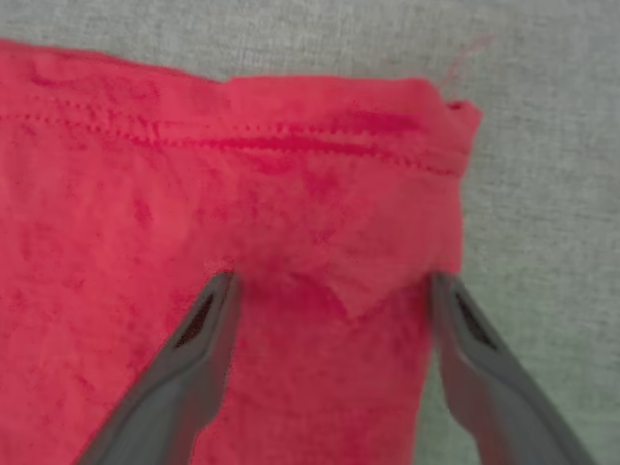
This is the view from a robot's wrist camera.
point-to-point distance the spot at pixel 499,121–the stitched hem at 288,145 = 6.1 cm
Euclidean distance the spot at pixel 405,244 to the garment at 2,302 = 10.1 cm
the garment at 2,302 range from camera = 11.6 cm
the stitched hem at 288,145 depth value = 11.7 cm
the spot at pixel 69,107 depth from viewpoint = 12.4 cm
